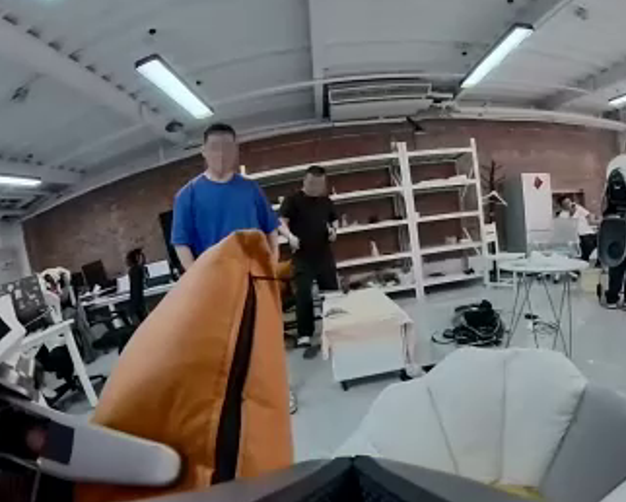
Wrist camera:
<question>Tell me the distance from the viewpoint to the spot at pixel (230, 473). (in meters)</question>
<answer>0.134 m.</answer>
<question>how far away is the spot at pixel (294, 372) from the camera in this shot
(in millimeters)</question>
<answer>2109 mm.</answer>
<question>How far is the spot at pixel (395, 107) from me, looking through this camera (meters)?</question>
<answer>3.824 m.</answer>
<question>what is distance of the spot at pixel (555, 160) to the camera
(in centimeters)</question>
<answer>401.7 cm.</answer>
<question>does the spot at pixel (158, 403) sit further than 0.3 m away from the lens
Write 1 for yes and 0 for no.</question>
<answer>0</answer>
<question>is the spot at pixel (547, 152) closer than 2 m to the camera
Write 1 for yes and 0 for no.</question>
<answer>0</answer>
